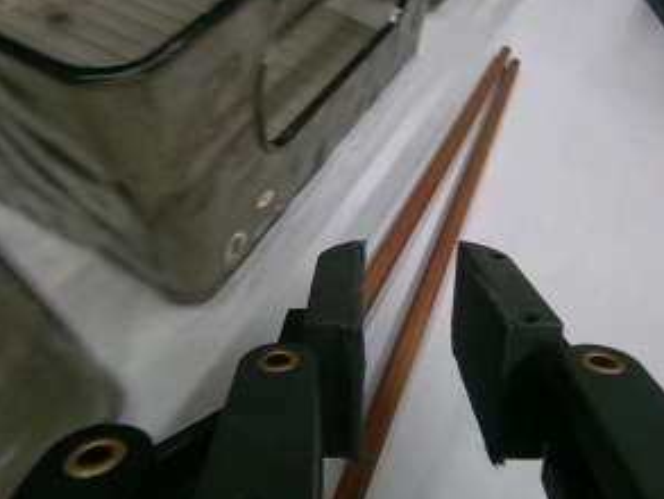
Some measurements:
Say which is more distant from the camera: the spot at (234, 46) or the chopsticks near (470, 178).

The chopsticks near (470, 178)

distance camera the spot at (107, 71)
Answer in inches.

3.0 inches

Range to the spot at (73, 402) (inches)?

4.0 inches

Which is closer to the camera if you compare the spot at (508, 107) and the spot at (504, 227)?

The spot at (504, 227)

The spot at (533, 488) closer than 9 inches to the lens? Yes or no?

Yes

